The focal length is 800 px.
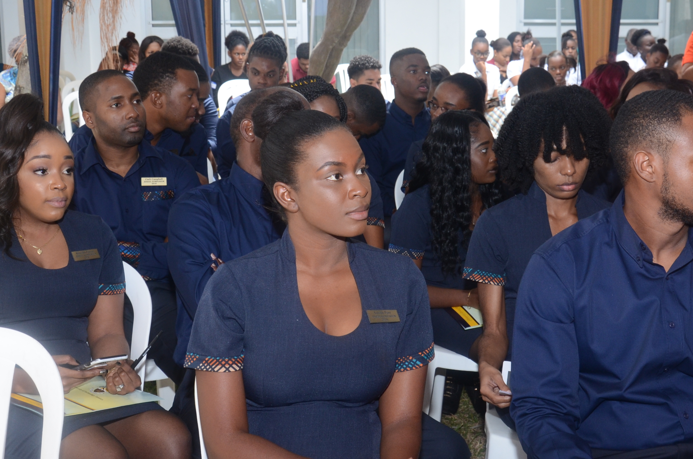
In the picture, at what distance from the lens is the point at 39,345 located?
65.1 inches

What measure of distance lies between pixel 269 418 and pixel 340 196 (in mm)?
482

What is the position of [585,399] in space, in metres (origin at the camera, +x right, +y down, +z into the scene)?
(0.49, 0.35, 1.60)

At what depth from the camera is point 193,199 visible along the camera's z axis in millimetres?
2389

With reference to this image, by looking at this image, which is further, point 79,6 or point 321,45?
point 321,45

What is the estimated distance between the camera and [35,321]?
215cm

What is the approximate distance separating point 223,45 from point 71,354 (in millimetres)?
10396

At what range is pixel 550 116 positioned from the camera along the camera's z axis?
227cm

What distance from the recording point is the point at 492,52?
34.7 ft

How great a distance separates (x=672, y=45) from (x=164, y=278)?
11.8 meters

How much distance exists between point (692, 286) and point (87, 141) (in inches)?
95.4

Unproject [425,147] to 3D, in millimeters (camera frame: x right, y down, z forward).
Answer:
(284, -294, 2857)

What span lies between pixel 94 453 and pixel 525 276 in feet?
3.42

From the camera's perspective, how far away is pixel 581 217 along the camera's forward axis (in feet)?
7.68

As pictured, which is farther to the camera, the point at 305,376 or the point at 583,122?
the point at 583,122

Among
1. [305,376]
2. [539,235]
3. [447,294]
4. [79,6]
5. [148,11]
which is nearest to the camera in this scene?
[305,376]

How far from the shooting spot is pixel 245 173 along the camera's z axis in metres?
2.42

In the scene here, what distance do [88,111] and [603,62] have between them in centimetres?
259

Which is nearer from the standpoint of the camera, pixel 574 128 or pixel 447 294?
pixel 574 128

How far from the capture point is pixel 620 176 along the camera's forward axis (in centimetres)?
167

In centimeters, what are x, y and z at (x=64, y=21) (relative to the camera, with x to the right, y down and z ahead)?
(-169, -125, 497)

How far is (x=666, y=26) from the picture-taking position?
12585 millimetres

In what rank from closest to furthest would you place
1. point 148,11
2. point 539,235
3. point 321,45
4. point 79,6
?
1. point 539,235
2. point 79,6
3. point 321,45
4. point 148,11
